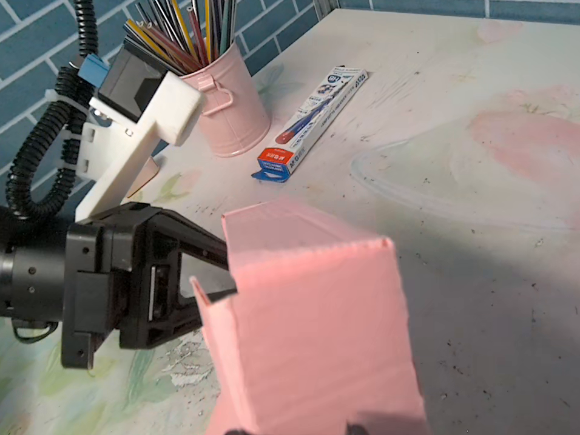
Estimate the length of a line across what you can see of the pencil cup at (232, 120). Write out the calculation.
Physical size ≈ 11.2 cm
Opposite edges: (208, 65), (246, 150)
Size in the image = √((246 − 208)² + (150 − 65)²) = 93 px
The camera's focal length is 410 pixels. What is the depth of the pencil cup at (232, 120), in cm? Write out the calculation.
Distance from the camera = focal length × physical size / size in the image = 410 × 11.2 / 93 = 49.4 cm
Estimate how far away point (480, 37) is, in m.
0.52
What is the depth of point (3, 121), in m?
0.55
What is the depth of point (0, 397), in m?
0.41
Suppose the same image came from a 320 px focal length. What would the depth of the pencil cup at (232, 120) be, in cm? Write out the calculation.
Distance from the camera = focal length × physical size / size in the image = 320 × 11.2 / 93 = 38.5 cm
